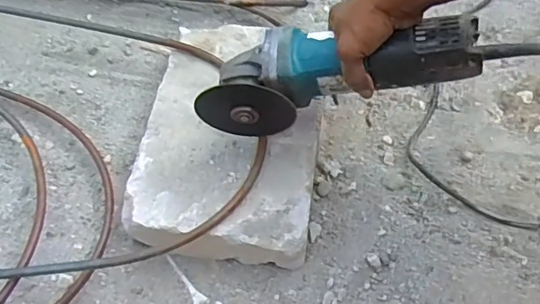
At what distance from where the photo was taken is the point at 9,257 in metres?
0.599

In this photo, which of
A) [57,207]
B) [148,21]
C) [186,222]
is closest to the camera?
[186,222]

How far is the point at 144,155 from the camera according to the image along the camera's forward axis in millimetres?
597

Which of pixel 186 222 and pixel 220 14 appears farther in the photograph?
pixel 220 14

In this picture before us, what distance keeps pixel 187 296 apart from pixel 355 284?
180mm

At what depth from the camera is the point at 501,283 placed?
0.521m

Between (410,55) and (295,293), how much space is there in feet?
0.879

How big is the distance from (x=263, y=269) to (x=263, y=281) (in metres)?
0.013

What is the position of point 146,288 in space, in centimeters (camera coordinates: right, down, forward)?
(-13.4, 14.8, 58.9)

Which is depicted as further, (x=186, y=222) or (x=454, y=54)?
(x=186, y=222)

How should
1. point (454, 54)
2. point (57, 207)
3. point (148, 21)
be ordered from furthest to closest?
point (148, 21) → point (57, 207) → point (454, 54)

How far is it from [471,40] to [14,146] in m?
0.530

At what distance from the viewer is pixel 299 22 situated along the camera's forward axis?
818mm

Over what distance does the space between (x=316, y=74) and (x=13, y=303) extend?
39.3cm

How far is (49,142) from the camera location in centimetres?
66.6

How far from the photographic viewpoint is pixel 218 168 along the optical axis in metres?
0.569

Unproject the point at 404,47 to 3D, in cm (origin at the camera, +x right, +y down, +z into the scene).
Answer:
(12.3, -9.5, 49.6)

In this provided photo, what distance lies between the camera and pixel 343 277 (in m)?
0.565

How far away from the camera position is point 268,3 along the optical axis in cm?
79.4

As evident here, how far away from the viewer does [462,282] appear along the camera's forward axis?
53.0 cm

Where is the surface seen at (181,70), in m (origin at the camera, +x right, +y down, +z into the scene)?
(-0.108, -0.099, 0.662)

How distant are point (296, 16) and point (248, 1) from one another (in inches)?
3.27
